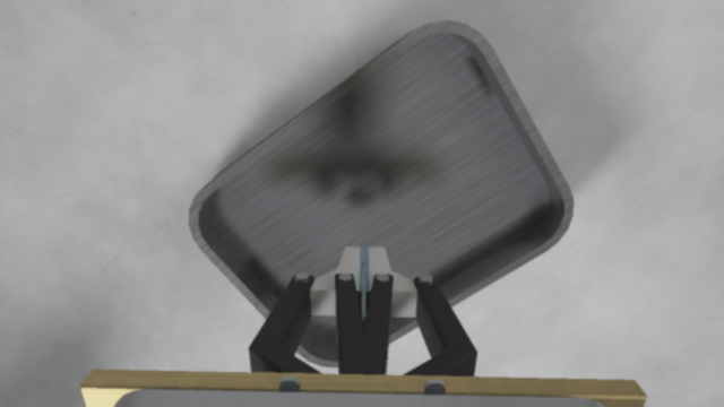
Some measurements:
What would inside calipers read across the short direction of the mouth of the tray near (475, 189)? 11.3 centimeters
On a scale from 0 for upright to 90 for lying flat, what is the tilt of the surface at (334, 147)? 90°
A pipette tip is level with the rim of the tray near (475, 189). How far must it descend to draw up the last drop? 1.5 centimeters
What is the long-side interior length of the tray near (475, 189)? 15.0 centimeters
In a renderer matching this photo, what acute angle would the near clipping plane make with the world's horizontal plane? 20°
